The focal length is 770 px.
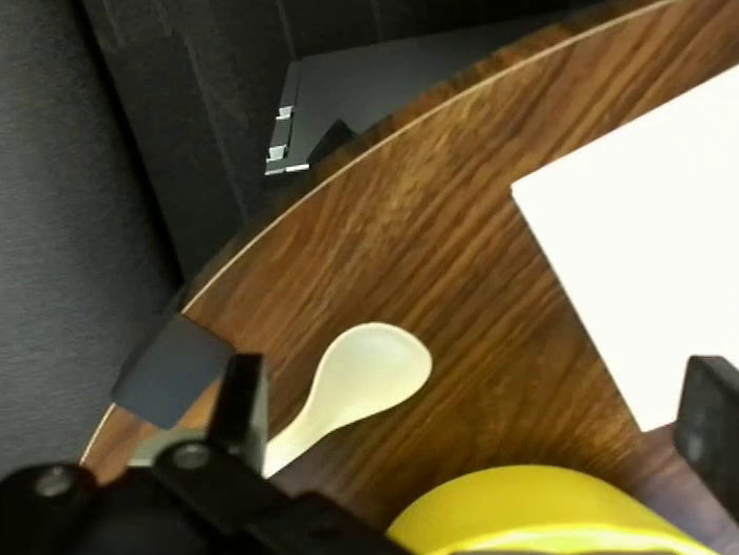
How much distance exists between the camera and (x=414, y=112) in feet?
0.831

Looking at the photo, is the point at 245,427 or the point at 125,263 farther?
the point at 125,263

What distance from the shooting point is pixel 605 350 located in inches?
11.52

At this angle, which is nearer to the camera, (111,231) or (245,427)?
(245,427)

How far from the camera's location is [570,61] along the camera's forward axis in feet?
0.797

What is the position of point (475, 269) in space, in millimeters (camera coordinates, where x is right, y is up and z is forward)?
(37, 3, 275)

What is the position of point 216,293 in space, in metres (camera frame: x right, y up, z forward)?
(-0.056, -0.006, 0.276)

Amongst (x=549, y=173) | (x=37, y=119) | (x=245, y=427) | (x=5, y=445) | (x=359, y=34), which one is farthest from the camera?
(x=359, y=34)

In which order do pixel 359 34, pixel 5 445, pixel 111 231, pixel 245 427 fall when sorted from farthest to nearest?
pixel 359 34
pixel 5 445
pixel 111 231
pixel 245 427

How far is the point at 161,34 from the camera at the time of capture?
4.038 ft

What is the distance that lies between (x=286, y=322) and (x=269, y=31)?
3.412 feet

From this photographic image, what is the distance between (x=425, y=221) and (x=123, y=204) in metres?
0.887

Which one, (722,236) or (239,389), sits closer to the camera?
(239,389)

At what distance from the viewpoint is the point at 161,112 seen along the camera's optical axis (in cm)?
128.8

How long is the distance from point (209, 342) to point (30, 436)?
981 mm

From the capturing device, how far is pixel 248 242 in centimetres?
26.8

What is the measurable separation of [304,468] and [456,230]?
0.395 ft

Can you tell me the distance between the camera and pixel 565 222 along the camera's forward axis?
268 millimetres

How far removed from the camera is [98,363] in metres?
1.075

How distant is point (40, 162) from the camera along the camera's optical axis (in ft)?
3.157

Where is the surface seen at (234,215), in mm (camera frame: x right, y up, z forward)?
(-242, 110, 1363)

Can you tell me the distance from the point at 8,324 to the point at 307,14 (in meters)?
0.651

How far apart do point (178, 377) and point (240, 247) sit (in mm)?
59
